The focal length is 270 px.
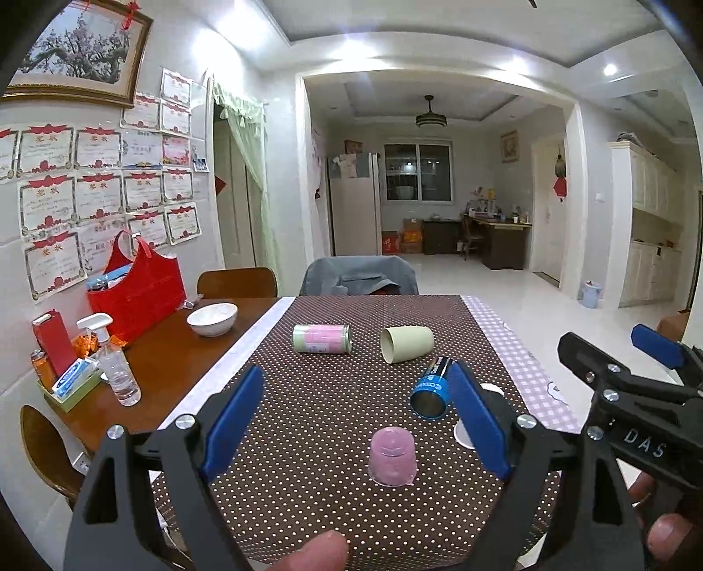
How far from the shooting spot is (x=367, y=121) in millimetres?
4192

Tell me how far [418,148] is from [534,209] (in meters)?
2.465

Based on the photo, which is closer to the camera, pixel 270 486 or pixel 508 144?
pixel 270 486

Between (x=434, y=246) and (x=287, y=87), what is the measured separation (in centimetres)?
364.0

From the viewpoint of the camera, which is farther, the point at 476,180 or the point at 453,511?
the point at 476,180

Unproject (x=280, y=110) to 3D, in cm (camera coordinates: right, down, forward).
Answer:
(-70.9, -178.4, 211.3)

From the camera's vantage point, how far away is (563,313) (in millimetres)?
2186

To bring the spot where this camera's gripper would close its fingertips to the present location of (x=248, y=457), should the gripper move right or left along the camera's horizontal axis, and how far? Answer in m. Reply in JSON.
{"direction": "left", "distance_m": 0.162}

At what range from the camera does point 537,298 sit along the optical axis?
2.590 meters

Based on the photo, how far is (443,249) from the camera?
4.732 m

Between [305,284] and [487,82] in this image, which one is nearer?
[305,284]

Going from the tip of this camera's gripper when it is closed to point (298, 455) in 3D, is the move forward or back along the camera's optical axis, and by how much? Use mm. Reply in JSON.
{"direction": "forward", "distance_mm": 220}

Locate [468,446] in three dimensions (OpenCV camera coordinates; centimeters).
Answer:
(17.5, 23.1, 33.7)

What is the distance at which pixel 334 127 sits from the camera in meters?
3.968

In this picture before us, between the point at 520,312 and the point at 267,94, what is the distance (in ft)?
10.843

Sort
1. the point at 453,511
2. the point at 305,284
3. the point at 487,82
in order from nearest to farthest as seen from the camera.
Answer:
the point at 453,511, the point at 305,284, the point at 487,82

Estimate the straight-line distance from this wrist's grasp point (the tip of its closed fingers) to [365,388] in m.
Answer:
0.402

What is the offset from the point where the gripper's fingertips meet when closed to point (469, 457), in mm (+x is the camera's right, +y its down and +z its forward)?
(172, 206, 190)

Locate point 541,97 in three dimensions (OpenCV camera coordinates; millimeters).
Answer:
(2158, -2258, 1902)

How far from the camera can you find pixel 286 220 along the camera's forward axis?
2455mm

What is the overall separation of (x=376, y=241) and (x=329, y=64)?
261.8 cm

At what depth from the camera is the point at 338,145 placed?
159.15 inches

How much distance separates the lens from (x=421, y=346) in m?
0.563

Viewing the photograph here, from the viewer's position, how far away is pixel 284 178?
7.654 ft

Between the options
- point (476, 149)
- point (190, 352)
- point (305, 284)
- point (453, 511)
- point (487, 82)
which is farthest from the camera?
point (476, 149)

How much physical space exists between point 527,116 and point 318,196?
11.481ft

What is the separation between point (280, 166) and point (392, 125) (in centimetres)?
315.9
